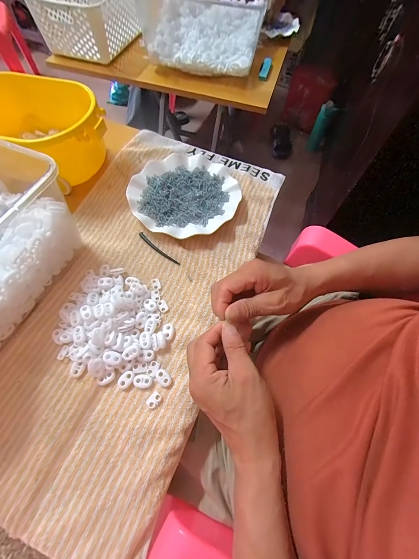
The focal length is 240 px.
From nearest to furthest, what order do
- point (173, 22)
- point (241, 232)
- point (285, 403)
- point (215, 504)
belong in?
point (285, 403) < point (215, 504) < point (241, 232) < point (173, 22)

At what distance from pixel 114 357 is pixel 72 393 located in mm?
66

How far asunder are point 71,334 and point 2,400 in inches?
3.99

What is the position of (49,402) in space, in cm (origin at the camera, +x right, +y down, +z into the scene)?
(-19.0, 14.7, 29.1)

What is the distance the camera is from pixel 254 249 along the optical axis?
0.398 metres

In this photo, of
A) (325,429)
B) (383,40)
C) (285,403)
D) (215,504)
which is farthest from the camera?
(383,40)

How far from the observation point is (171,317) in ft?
1.123

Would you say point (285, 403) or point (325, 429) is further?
point (285, 403)

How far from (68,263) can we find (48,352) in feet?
0.412

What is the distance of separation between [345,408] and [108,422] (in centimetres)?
25.4

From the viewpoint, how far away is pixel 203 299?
354 mm

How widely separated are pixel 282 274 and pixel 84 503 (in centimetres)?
31.5

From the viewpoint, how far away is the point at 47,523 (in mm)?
246

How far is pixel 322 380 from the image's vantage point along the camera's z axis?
0.798 ft

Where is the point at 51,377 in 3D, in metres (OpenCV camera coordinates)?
(-0.196, 0.122, 0.304)

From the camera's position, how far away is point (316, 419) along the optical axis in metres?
0.226

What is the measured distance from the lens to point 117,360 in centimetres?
29.9

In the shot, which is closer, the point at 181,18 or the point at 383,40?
the point at 181,18

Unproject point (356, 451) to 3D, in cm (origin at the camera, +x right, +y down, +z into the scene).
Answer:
(11.9, 14.0, 19.9)

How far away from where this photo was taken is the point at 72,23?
571 mm

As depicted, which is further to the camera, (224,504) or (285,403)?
(224,504)

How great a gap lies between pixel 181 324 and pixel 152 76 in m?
0.655

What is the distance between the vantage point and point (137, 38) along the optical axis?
0.674m
